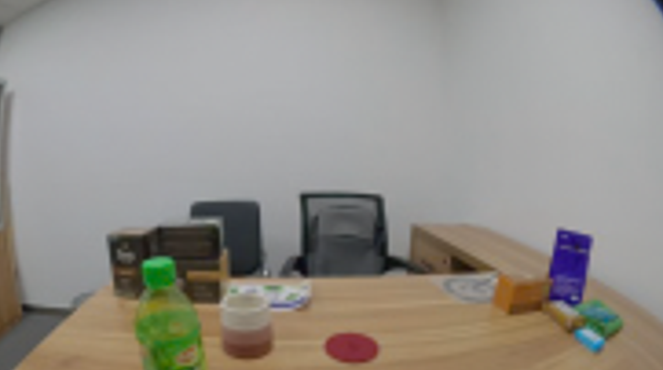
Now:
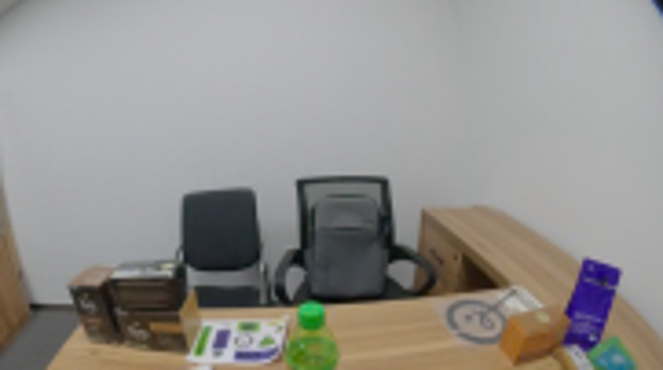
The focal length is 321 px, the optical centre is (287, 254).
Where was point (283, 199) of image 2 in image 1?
[284, 215]
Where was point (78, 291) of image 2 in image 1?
[118, 241]
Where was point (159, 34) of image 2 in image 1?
[179, 53]
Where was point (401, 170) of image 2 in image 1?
[392, 193]
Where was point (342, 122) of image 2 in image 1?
[341, 147]
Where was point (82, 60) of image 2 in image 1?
[103, 68]
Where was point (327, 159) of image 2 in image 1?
[326, 180]
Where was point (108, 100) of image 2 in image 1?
[125, 109]
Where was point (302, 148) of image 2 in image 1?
[303, 169]
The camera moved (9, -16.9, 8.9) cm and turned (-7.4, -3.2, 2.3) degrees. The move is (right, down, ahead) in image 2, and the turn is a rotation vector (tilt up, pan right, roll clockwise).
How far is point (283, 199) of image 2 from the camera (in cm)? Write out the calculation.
Match in image 1: (284, 215)
Lens distortion: small
With the camera's turn undone = (284, 215) rotated by (7.4, 3.2, -2.3) degrees = (300, 172)
Disparity in y = 172 - 199 = -27 px
Pixels from centre = 172 - 254 = -82 px
Depth = (focal length * move down - pixels from centre * move ahead) / disparity = (321 * (-16.9) - (-82) * 8.9) / (-27) = (-5424.9 - (-729.8)) / (-27) = -4695.1 / (-27) = 173.9 cm
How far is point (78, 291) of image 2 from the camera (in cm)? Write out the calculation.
Match in image 1: (118, 241)
Lens distortion: too large to triangulate
Estimated depth: about 54.1 cm
